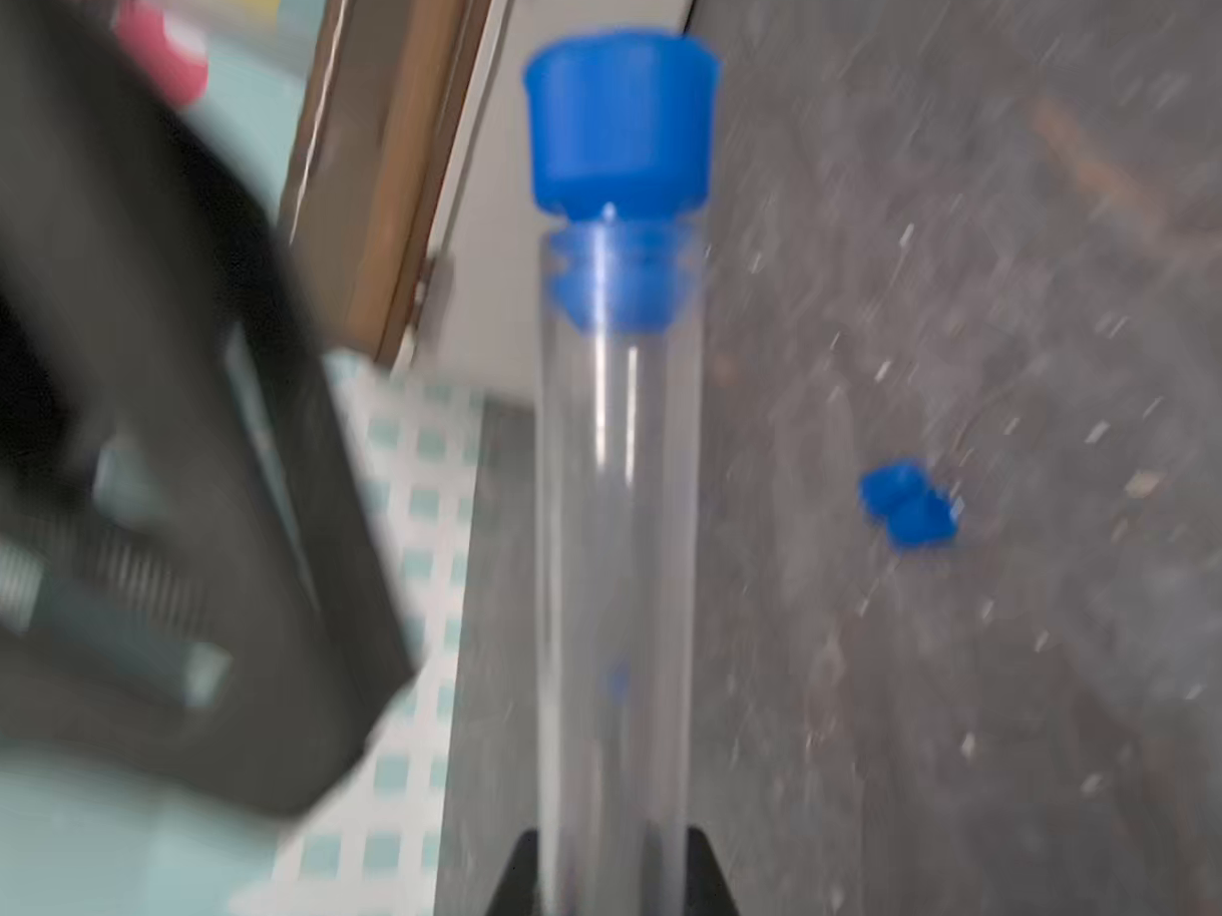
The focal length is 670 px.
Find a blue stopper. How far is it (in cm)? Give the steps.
Pixel: (621, 90)
Edge pixels: (530, 127), (711, 123)
Apparent size = √((711 - 530)² + (127 - 123)²) = 181 px
Physical size ≈ 1.6 cm
Distance = focal length × physical size / apparent size = 670 × 1.6 / 181 = 5.9 cm
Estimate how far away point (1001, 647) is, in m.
0.209
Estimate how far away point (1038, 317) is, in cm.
22.0
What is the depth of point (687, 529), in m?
0.066
